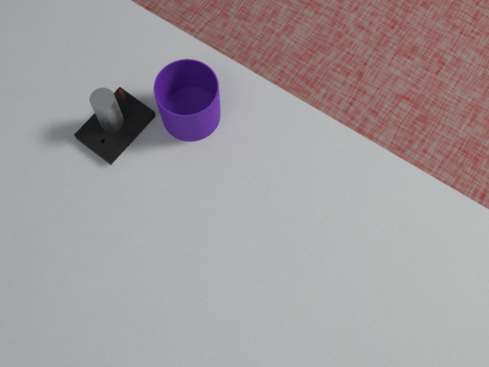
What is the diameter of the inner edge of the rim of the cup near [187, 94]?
7.2cm
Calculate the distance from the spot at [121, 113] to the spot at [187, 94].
8.6cm
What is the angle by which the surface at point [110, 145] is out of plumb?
90 degrees
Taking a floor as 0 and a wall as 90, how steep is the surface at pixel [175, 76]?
90 degrees
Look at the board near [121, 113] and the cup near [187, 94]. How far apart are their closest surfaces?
0.8cm
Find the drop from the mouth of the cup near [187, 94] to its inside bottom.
6.2cm
